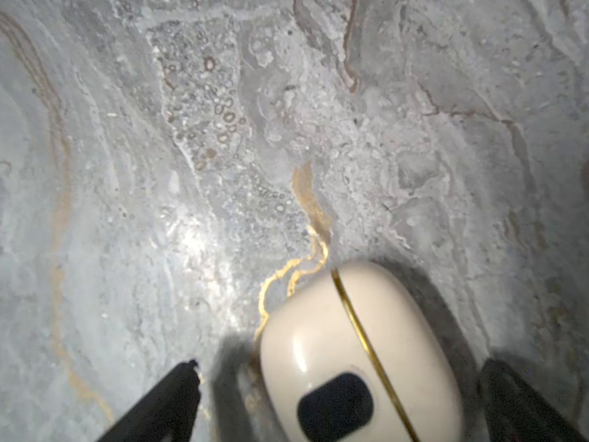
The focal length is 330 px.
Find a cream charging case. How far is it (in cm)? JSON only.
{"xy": [359, 377], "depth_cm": 8.3}
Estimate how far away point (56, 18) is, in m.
0.13
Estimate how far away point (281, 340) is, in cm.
8.7
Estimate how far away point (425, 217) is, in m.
0.11
